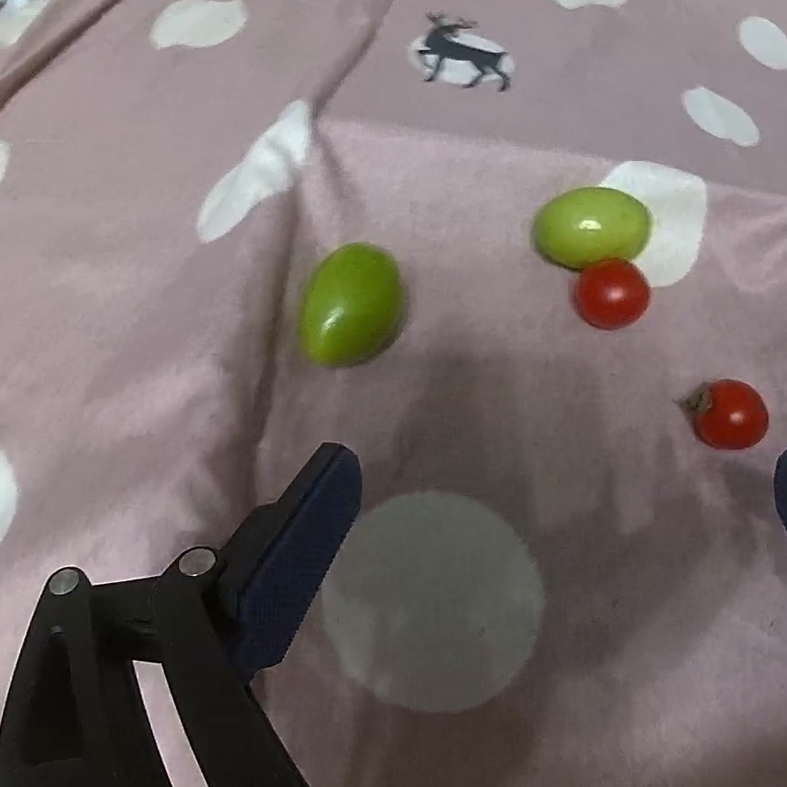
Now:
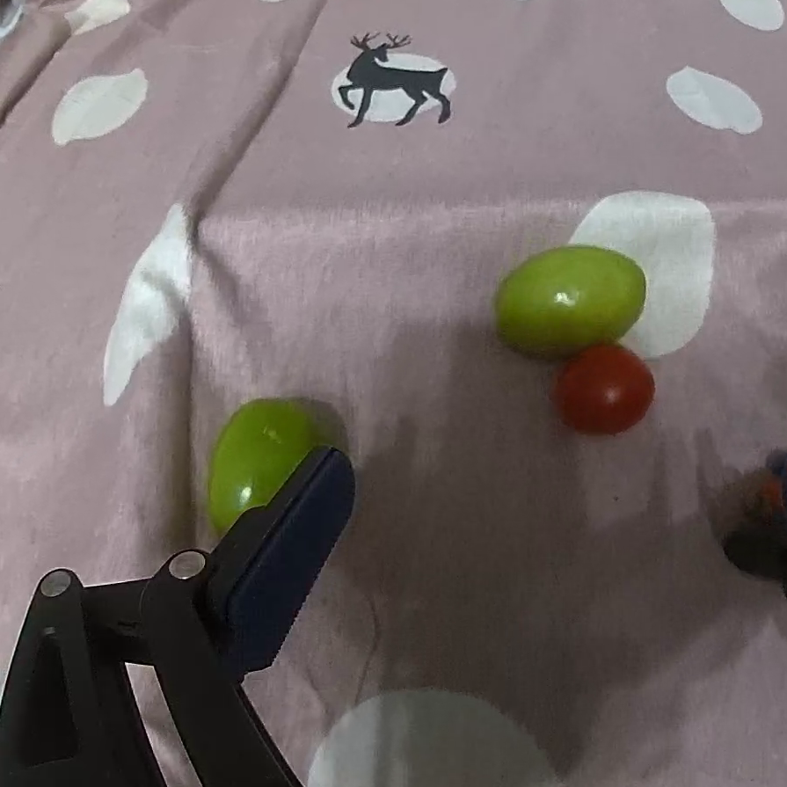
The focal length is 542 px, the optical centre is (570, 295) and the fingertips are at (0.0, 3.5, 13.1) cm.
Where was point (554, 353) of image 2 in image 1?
[575, 263]
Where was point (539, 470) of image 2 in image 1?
[555, 344]
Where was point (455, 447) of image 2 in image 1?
[493, 317]
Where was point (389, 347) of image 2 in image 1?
[452, 238]
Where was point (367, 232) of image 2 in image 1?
[449, 151]
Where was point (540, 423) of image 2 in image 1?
[559, 311]
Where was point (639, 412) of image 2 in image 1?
[636, 317]
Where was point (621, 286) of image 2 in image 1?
[633, 222]
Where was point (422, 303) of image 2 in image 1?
[482, 211]
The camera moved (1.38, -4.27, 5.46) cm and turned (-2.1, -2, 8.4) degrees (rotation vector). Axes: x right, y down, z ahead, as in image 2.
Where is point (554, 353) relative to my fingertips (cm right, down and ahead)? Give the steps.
Match in image 1: (575, 263)
Lens distortion: small
Corrected for the turn = (575, 263) rotated by (2.1, 2, -8.4) degrees = (588, 241)
Shift in y = 241 - 353 = -112 px
Pixels from centre = 241 - 295 = -54 px
Depth = (focal length * move down - pixels from centre * move ahead) / shift = (542 * (-4.27) - (-54) * 5.46) / (-112) = (-2314.34 - (-294.84)) / (-112) = -2019.5 / (-112) = 18.0 cm
Right of the camera = (x - centre x) * depth / focal length = (554 - 570) * 18.0 / 542 = -0.5 cm
Down from the camera = (y - centre y) * depth / focal length = (353 - 295) * 18.0 / 542 = 1.9 cm
Offset = (right, down, depth) - fingertips = (-0.5, 1.9, 18.0) - (0.0, 3.5, 13.1) = (-0.5, -1.6, 4.9) cm
Would the fingertips close on that exact spot? no
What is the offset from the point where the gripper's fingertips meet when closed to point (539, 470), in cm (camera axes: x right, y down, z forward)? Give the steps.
Match in image 1: (555, 344)
Lens distortion: small
Corrected for the turn = (555, 344) rotated by (2.1, 2, -8.4) degrees = (580, 324)
Shift in y = 324 - 470 = -146 px
Pixels from centre = 324 - 295 = 29 px
Depth = (focal length * move down - pixels from centre * move ahead) / shift = (542 * (-4.27) - 29 * 5.46) / (-146) = (-2314.34 - 158.34) / (-146) = -2472.68 / (-146) = 16.9 cm
Right of the camera = (x - centre x) * depth / focal length = (539 - 570) * 16.9 / 542 = -1.0 cm
Down from the camera = (y - centre y) * depth / focal length = (470 - 295) * 16.9 / 542 = 5.5 cm
Offset = (right, down, depth) - fingertips = (-1.0, 5.5, 16.9) - (0.0, 3.5, 13.1) = (-1.0, 2.0, 3.8) cm
Would the fingertips close on that exact spot? no
